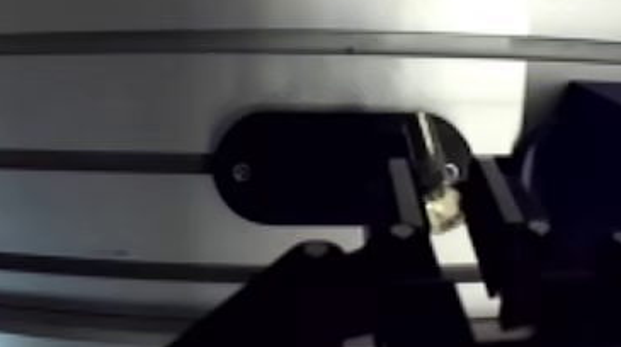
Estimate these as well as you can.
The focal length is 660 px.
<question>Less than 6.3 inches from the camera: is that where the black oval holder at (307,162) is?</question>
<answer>No.</answer>
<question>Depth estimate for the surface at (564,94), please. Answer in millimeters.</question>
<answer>Approximately 261 millimeters.</answer>
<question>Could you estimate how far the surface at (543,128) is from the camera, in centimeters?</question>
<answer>Approximately 26.1 centimeters.</answer>
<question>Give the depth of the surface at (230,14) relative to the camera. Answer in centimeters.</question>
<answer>Approximately 24.8 centimeters.</answer>
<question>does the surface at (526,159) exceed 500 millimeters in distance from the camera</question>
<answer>No.</answer>
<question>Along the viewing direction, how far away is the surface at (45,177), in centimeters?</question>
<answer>Approximately 26.9 centimeters.</answer>
